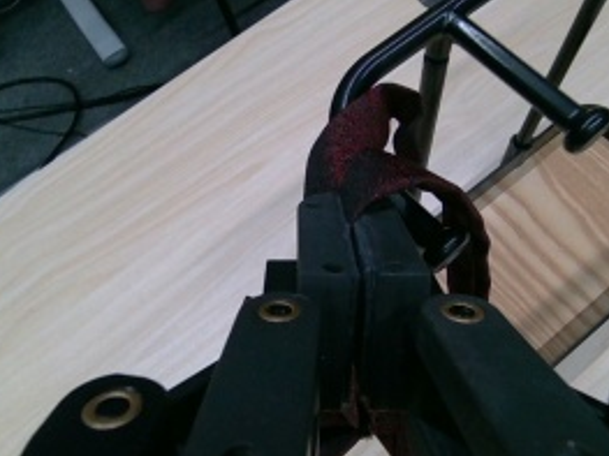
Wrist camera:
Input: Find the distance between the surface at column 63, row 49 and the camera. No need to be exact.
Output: It's about 1382 millimeters away.
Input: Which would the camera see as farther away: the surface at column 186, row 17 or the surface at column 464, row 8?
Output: The surface at column 186, row 17 is further.
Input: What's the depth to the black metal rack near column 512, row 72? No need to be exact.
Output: It's roughly 129 millimeters from the lens.
